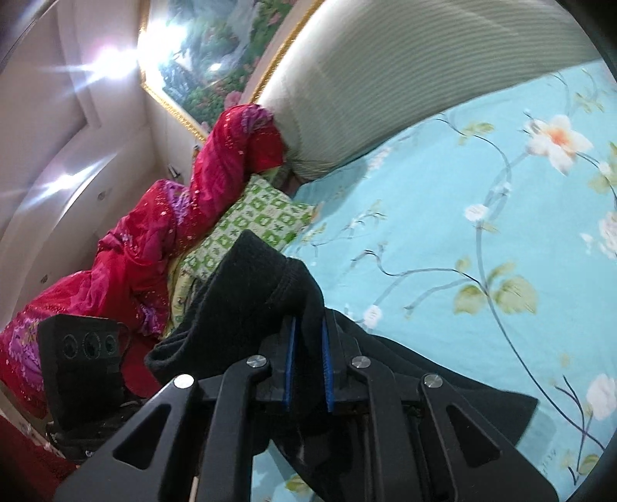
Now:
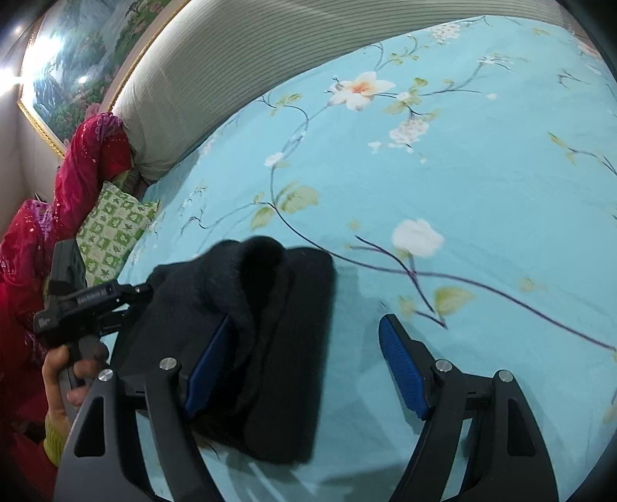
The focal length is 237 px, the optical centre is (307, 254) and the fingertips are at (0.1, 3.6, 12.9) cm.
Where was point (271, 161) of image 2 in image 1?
[473, 214]
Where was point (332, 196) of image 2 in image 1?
[552, 308]
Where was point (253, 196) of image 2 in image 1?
[455, 259]
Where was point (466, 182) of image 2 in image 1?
out of view
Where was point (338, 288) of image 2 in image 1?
[531, 422]
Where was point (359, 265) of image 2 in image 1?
[556, 409]
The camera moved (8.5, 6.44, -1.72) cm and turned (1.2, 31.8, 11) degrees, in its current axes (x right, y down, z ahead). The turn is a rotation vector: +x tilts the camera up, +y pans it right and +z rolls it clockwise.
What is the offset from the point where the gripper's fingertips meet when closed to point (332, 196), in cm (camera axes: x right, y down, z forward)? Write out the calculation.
Same point in image 1: (552, 308)
Lens distortion: large, but it mostly cancels out here
With the camera's turn undone = (552, 308) rotated by (-1.2, -31.8, -11) degrees = (372, 273)
Parallax in y = 273 - 196 = 77 px
Pixels from centre = 273 - 254 = 19 px
Depth = (focal length * move down - pixels from centre * move ahead) / parallax = (237 * 6.44 - 19 * (-1.72)) / 77 = (1526.28 - (-32.68)) / 77 = 1558.96 / 77 = 20.2 cm
Right of the camera ~ 2.3 cm
Down from the camera ~ -5.1 cm
From the fingertips = (right, down, depth) - fingertips = (2.3, -5.1, 20.2) - (0.1, 3.6, 12.9) = (2.2, -8.7, 7.3) cm
Between the fingers? no
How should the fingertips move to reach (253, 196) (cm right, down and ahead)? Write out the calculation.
Same point in image 1: (455, 259)
Lens distortion: too large to triangulate
Depth ~ 28.0 cm
Right of the camera ~ -6.6 cm
Down from the camera ~ -7.2 cm
From the fingertips = (right, down, depth) - fingertips = (-6.6, -7.2, 28.0) - (0.1, 3.6, 12.9) = (-6.7, -10.8, 15.1) cm
Between the fingers? no
